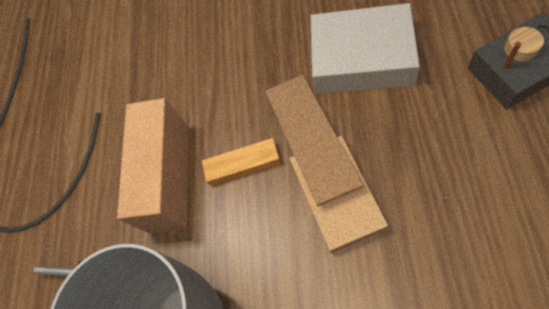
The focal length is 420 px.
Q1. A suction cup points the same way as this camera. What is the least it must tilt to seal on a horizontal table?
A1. 25°

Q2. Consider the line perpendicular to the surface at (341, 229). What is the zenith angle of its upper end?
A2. 0°

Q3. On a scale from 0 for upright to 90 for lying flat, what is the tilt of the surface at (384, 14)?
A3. 90°

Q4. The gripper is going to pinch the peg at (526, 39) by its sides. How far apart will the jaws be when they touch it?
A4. 0.027 meters

